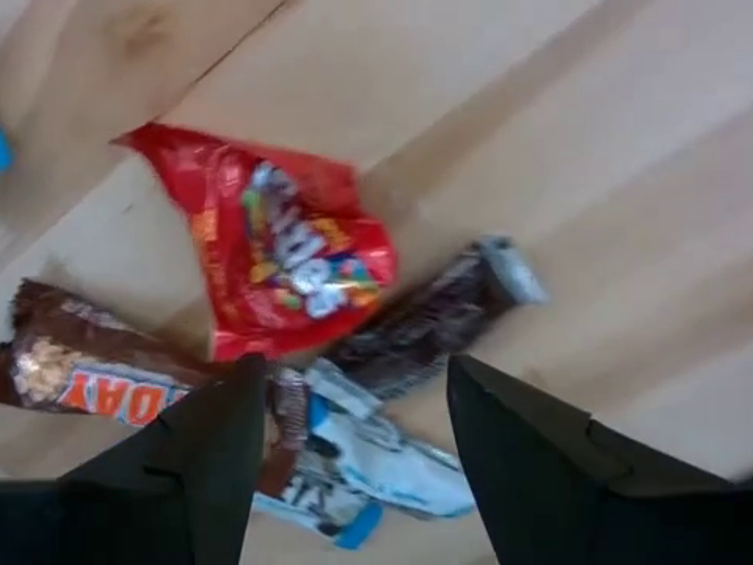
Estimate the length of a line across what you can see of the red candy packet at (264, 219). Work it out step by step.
Physical size ≈ 6.0 cm
Endpoints: (229, 140), (320, 342)
Size in the image = sqrt((320 - 229)^2 + (342 - 140)^2) = 222 px
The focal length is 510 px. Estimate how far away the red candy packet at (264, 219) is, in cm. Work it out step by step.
Distance from the camera = focal length * physical size / size in the image = 510 * 6.0 / 222 = 13.8 cm
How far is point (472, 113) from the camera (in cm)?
13.4
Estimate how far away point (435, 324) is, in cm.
15.2
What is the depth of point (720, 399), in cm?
18.0
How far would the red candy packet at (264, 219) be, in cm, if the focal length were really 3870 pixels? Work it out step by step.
Distance from the camera = focal length * physical size / size in the image = 3870 * 6.0 / 222 = 104.6 cm
